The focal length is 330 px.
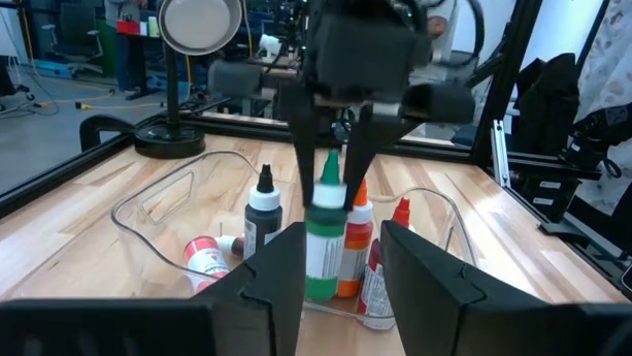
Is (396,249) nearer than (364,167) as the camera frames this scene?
Yes

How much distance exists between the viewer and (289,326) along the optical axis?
76 millimetres

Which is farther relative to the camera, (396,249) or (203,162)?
(203,162)

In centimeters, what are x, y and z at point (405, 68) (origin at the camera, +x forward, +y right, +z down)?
(18.5, 5.0, -6.1)

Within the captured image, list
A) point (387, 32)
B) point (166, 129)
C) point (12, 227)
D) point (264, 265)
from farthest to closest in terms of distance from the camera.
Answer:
point (166, 129), point (12, 227), point (387, 32), point (264, 265)

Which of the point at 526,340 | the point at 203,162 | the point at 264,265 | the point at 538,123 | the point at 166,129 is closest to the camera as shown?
the point at 526,340

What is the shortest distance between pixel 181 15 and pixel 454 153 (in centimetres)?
63.8

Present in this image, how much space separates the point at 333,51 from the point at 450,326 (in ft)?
0.511

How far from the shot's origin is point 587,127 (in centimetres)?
75.8

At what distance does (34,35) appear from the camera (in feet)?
12.941

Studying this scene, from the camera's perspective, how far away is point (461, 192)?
2.052 ft

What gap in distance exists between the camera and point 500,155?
0.727 metres

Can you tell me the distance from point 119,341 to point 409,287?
0.064 meters

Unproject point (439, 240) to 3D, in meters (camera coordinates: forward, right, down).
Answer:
(0.453, 0.169, 0.086)

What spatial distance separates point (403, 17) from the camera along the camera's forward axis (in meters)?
0.213

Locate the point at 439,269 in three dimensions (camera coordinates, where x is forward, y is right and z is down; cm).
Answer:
(7.1, 2.7, 2.0)

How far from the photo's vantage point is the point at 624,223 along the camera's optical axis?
2387 millimetres

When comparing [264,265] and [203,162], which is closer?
[264,265]

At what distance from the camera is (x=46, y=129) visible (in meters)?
2.879

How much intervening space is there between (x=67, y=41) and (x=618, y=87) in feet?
18.659

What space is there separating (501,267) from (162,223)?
42.5 centimetres

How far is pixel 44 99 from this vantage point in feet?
11.506

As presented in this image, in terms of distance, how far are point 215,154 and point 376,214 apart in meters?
0.335
